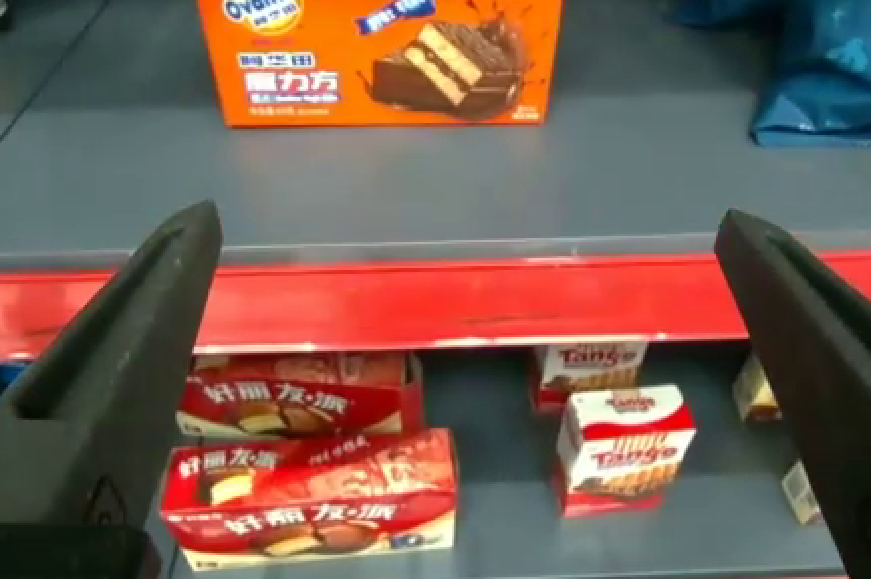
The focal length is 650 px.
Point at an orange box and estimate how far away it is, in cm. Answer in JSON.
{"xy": [366, 34], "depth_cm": 35.2}
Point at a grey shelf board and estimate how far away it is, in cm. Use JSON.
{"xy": [723, 534], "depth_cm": 63.9}
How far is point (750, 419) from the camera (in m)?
0.726
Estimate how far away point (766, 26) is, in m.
0.474
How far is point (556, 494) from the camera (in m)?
0.657
